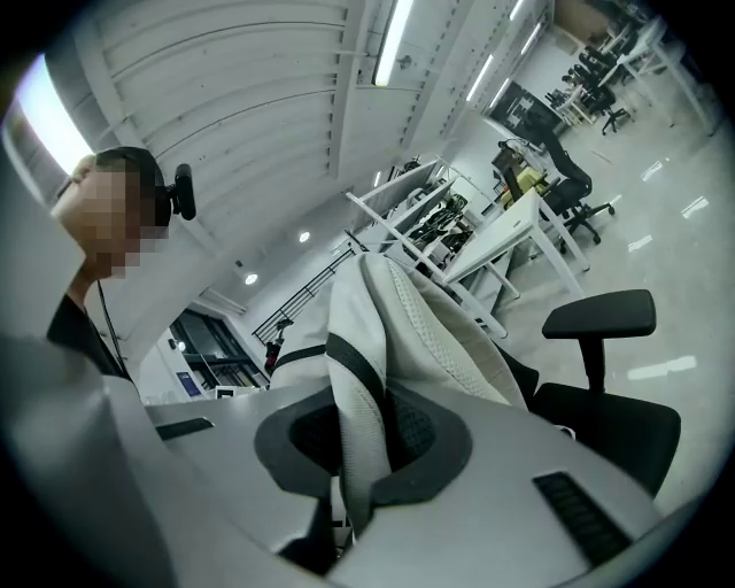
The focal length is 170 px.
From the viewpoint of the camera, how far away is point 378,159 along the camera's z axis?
2790 mm

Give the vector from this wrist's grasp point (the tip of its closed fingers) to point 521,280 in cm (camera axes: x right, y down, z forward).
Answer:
(172.8, -12.3, 146.9)

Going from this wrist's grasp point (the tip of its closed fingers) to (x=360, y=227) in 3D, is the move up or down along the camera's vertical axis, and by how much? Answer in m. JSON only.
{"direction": "up", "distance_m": 0.851}

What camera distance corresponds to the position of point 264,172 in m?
1.60

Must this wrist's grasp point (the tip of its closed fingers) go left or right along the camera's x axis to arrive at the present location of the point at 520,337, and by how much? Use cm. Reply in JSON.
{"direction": "right", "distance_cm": 125.1}

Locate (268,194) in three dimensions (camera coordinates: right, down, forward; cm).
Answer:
(-128.6, -118.3, 188.3)

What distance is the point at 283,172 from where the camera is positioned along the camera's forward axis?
1.81 m

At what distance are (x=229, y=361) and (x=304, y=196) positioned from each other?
4.56 m

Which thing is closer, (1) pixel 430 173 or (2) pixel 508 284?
(2) pixel 508 284

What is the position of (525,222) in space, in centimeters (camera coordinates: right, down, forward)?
(78.2, -32.4, 66.1)

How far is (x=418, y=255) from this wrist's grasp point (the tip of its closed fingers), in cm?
158.4

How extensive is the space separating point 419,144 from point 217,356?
7.32 m

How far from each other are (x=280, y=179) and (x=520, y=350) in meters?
3.05

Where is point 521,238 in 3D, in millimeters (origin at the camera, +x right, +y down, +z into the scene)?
(805, -257, 719)

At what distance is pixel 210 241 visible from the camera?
1.47m

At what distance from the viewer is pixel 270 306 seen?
670.1 centimetres

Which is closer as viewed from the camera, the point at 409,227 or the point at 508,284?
the point at 508,284

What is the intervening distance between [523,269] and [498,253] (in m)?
1.35

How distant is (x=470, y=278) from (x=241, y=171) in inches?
126.60

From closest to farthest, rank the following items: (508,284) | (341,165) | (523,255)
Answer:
(508,284), (523,255), (341,165)

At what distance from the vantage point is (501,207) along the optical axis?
2.19m

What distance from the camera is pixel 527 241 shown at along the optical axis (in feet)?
6.39

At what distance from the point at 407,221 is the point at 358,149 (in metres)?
1.71

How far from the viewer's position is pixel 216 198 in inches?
52.68

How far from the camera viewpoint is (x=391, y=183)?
6.112 feet

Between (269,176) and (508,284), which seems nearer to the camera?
(508,284)

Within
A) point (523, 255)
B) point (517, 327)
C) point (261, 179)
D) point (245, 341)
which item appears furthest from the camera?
point (245, 341)
